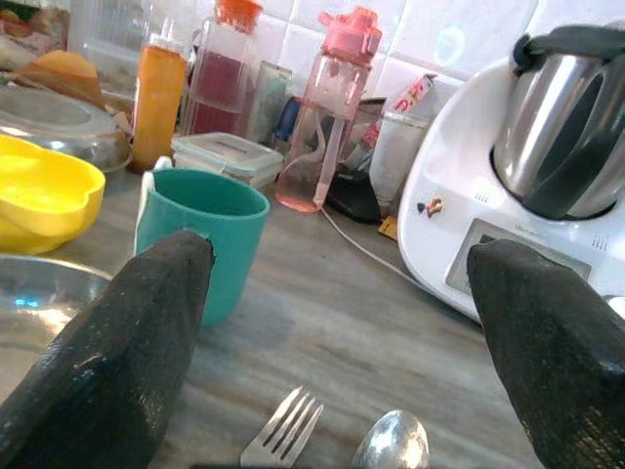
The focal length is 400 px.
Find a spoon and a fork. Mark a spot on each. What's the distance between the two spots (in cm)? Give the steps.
Spoon: pixel (392, 442), depth ≈ 21.0 cm
Fork: pixel (286, 430), depth ≈ 22.0 cm
Gap across the image ≈ 5.7 cm
Depth gap = 22.0 - 21.0 = 1.0 cm
Distance = sqrt(gap across the image^2 + depth gap^2) = sqrt(5.7^2 + 1.0^2) = 5.8 cm
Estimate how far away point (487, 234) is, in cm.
42.8
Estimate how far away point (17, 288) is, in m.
0.231
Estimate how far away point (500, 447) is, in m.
0.263
